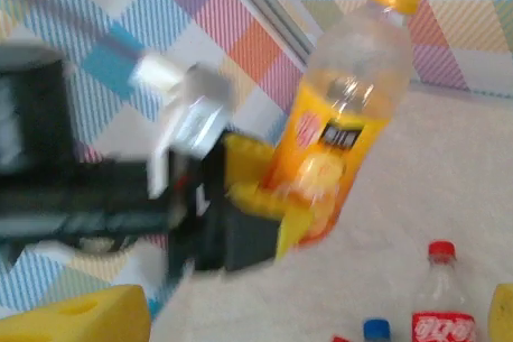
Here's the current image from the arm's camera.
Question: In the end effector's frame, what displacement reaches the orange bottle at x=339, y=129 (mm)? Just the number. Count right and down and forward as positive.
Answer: +15, +40, +179

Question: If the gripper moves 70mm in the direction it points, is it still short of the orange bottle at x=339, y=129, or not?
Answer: Yep

